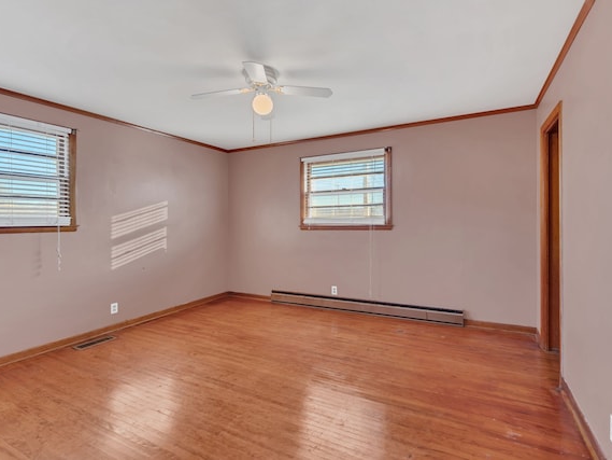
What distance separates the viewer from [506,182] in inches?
142

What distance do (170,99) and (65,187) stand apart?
4.89ft

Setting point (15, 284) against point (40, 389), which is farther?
point (15, 284)

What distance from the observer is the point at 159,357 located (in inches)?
123

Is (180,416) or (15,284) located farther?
(15,284)

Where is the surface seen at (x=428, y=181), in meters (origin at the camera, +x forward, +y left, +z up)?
(4.04, -1.56, 0.61)

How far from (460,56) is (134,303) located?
4412 mm

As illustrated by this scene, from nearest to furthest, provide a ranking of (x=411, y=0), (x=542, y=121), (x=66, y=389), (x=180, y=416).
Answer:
1. (x=411, y=0)
2. (x=180, y=416)
3. (x=66, y=389)
4. (x=542, y=121)

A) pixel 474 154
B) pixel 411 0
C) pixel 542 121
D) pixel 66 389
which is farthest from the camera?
pixel 474 154

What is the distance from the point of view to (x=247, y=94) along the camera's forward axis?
124 inches

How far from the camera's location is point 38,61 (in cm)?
254

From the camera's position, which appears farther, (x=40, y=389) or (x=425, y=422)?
(x=40, y=389)

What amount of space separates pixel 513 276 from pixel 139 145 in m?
4.80

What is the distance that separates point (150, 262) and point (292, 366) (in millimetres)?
2583

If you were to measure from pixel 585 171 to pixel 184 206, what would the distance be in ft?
15.0

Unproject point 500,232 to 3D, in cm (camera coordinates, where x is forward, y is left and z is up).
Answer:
(364, -223, -2)

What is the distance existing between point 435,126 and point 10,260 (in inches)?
186

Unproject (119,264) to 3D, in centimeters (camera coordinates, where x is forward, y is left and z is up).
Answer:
(401, 227, -42)

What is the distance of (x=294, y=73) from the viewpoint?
2.71 metres

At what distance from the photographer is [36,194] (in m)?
3.27

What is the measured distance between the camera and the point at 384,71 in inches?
105

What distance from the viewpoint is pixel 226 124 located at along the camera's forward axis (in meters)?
4.10

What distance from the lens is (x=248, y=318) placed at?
4385mm
